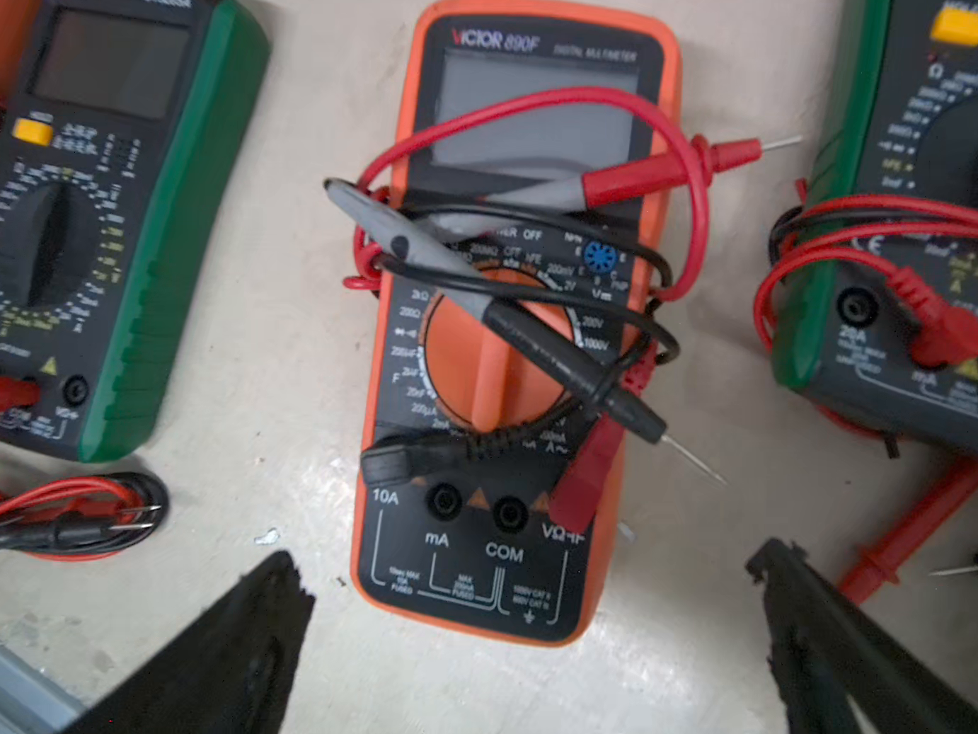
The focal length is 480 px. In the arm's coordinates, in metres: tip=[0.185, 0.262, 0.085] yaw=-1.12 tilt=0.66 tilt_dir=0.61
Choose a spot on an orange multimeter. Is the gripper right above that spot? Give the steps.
Orange multimeter: at (465, 560)
Going straight down, the gripper lands at: (550, 533)
Offset right in the picture: about -0.024 m
Offset up in the picture: about -0.007 m
Picture right, in the arm's axes = (cos(yaw), sin(yaw)) = (cos(-1.12), sin(-1.12)) = (0.436, -0.900)
Picture up, in the arm's axes = (-sin(yaw), cos(yaw)) = (0.900, 0.436)
Move = offset right * picture right + offset up * picture up = -0.024 * (0.436, -0.900) + (-0.007) * (0.900, 0.436) = (-0.017, 0.019) m
Goal = tip + move = (0.185, 0.262) + (-0.017, 0.019) = (0.168, 0.281) m
Distance to move = sqrt((-0.017)^2 + 0.019^2) = 0.025 m
Lined up (within 0.02 m)? 0.025 >= 0.02, so no
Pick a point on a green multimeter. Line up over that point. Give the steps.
Green multimeter: at (144, 61)
Going straight down, the gripper lands at: (550, 533)
Offset right in the picture: about -0.154 m
Offset up in the picture: about 0.152 m
Picture right, in the arm's axes = (cos(yaw), sin(yaw)) = (cos(-1.12), sin(-1.12)) = (0.436, -0.900)
Picture up, in the arm's axes = (-sin(yaw), cos(yaw)) = (0.900, 0.436)
Move = offset right * picture right + offset up * picture up = -0.154 * (0.436, -0.900) + 0.152 * (0.900, 0.436) = (0.070, 0.205) m
Goal = tip + move = (0.185, 0.262) + (0.070, 0.205) = (0.255, 0.467) m
Distance to move = sqrt(0.070^2 + 0.205^2) = 0.217 m
Lined up before the move (within 0.02 m)? 0.217 >= 0.02, so no
